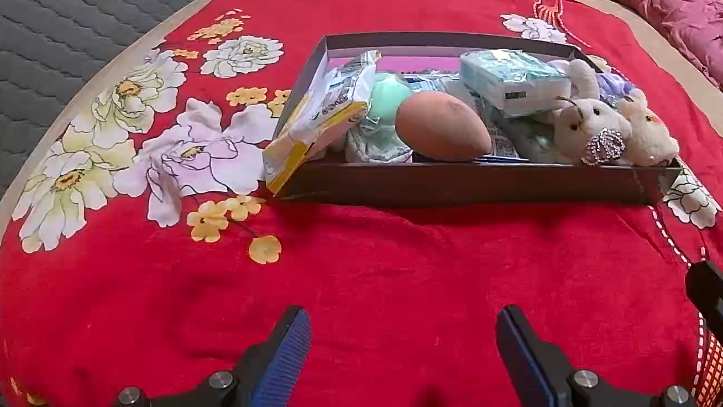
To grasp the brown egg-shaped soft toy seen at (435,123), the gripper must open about 4 cm.
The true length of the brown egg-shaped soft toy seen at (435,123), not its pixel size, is 5 cm.
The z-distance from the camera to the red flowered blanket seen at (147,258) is 17 cm.
